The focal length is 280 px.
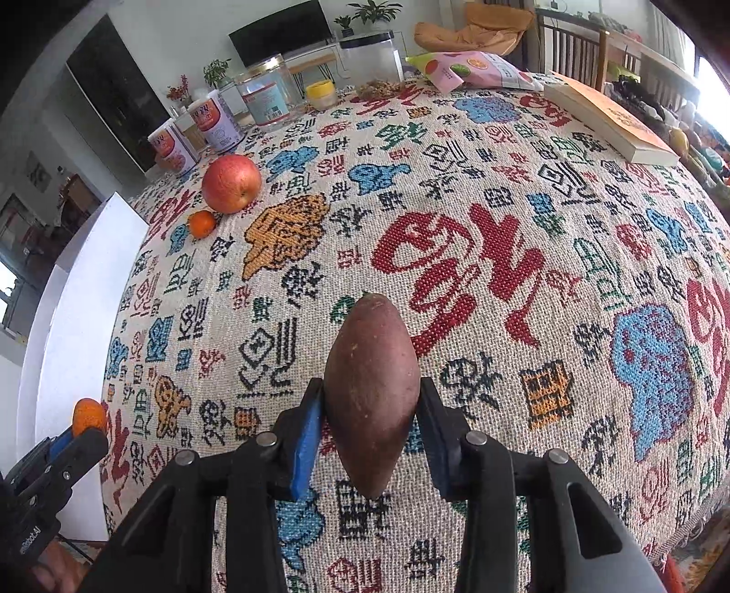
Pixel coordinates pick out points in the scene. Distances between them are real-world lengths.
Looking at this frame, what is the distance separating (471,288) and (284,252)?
0.502 feet

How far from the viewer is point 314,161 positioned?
29.0 centimetres

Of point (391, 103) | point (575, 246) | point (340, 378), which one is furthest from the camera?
point (391, 103)

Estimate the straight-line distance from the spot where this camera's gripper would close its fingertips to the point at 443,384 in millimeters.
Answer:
46

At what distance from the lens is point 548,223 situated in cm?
18.0

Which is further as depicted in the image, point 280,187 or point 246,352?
point 280,187

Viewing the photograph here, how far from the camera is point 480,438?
0.243 ft

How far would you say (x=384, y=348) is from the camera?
0.106 m

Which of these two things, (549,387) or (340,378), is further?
(549,387)

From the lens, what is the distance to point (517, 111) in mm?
263

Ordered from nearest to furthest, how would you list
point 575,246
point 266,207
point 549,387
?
point 549,387 → point 575,246 → point 266,207

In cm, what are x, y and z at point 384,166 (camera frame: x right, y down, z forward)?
(1.5, -14.7, 25.4)

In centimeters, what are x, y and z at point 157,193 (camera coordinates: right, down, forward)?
(-45.6, -26.0, 43.6)

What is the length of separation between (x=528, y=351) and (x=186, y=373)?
0.254m

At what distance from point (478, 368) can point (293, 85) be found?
48.7 cm

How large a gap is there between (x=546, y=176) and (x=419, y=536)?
0.296 metres

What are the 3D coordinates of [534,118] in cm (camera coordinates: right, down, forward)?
(21.4, -25.3, 25.0)

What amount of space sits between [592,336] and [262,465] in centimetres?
18.6

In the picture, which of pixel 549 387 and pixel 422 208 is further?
pixel 422 208

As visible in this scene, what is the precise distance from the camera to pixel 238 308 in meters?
0.213

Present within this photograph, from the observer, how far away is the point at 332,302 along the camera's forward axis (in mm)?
193

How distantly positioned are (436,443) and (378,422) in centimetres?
2.5

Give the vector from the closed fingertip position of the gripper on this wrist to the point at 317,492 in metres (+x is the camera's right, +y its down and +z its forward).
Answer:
(-0.031, 0.067, 0.008)

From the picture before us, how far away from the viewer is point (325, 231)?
0.225m

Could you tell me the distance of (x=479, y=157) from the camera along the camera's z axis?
0.233m

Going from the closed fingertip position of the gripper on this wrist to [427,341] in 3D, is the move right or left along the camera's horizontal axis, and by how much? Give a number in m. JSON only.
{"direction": "right", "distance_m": 0.033}

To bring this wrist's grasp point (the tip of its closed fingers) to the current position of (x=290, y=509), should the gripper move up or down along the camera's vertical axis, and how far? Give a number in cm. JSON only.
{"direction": "down", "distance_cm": 8.2}
